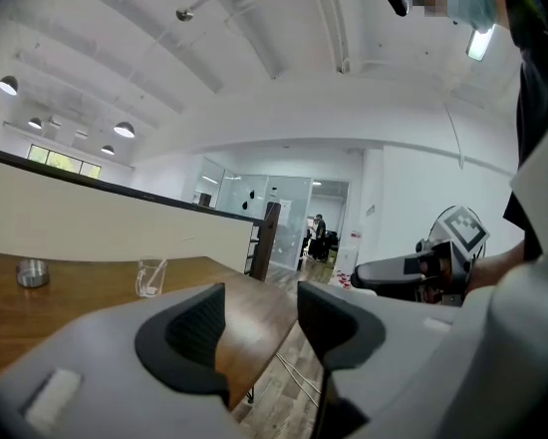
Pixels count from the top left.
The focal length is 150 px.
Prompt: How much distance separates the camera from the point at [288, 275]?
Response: The depth is 3.12 m.

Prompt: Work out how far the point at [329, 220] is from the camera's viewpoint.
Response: Estimated at 4.99 m.

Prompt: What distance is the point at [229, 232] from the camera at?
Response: 1.04 m, roughly.

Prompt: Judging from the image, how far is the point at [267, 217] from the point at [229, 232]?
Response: Just about 0.91 m.

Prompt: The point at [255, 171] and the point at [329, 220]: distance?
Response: Somewhere around 2.94 m.

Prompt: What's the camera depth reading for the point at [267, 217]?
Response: That's 1.91 m.

